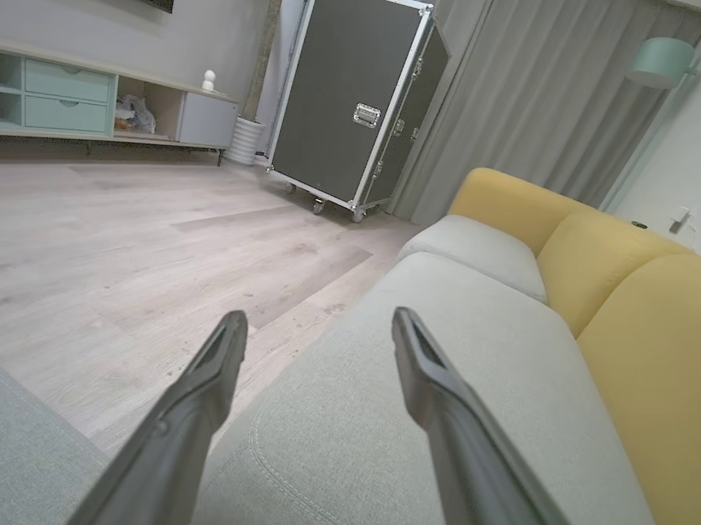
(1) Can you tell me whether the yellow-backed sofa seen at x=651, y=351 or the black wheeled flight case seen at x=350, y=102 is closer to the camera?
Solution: yellow-backed sofa
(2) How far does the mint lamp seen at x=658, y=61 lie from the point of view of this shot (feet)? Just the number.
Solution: 7.3
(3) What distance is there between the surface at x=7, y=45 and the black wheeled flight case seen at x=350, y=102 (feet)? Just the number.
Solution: 5.4
